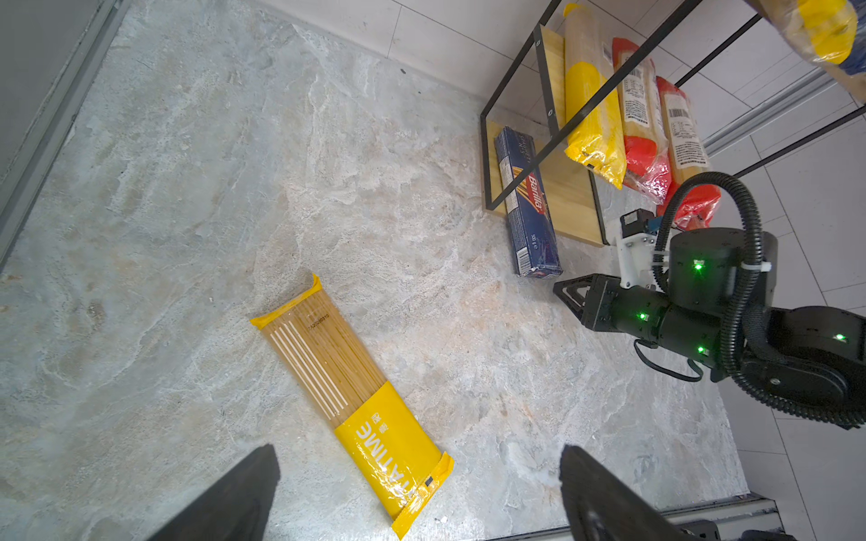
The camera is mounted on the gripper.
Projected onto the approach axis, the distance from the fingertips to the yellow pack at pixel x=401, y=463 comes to 6 in.
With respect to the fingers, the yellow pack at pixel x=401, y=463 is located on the left.
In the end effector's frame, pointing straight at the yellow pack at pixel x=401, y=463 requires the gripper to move down.
